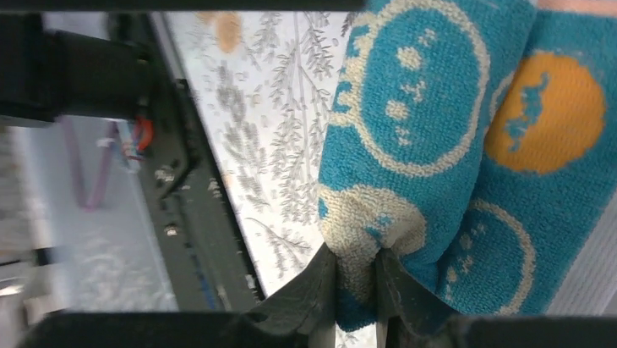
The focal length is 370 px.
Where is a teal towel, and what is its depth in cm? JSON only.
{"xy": [481, 204], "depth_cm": 13.3}
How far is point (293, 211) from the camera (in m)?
0.227
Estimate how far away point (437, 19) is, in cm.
10.7
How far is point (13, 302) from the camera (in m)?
0.694
